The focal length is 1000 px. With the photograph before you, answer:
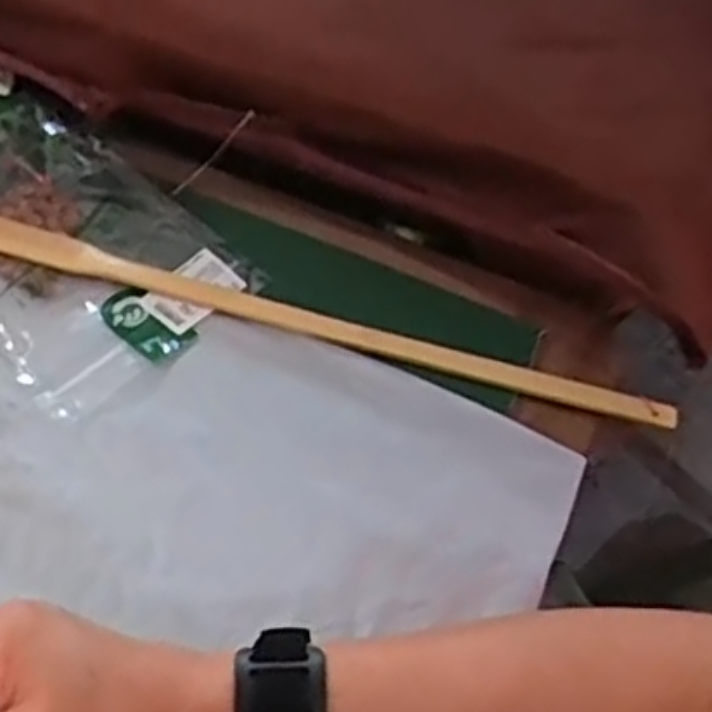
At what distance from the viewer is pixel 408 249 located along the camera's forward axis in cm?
67.8

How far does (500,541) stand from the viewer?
1.828 feet

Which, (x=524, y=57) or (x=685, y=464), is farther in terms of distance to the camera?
(x=685, y=464)

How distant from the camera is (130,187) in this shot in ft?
2.248

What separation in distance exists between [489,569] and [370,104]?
290 mm

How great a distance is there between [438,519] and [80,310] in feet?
0.833

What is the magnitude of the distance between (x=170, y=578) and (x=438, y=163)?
0.288m

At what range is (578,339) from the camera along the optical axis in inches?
26.08

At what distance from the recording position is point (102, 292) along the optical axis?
0.626 m

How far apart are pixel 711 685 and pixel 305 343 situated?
307 millimetres

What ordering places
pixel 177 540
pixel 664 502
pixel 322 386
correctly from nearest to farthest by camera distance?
pixel 177 540 < pixel 322 386 < pixel 664 502

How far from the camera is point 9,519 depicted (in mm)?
537

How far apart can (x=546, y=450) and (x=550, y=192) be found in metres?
0.148

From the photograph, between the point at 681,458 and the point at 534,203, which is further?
the point at 681,458

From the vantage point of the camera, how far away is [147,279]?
24.81 inches

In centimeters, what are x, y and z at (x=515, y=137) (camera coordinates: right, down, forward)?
(9.5, -13.0, 59.7)

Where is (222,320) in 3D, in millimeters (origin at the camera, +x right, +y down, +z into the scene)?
(-83, -22, 620)

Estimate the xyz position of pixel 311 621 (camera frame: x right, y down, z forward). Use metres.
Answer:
(-0.023, 0.135, 0.517)

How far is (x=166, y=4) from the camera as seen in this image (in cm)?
64.1

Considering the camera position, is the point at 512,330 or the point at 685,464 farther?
the point at 685,464

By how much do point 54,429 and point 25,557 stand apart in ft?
0.250

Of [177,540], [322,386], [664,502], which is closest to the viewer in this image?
[177,540]

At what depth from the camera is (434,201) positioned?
0.618 meters
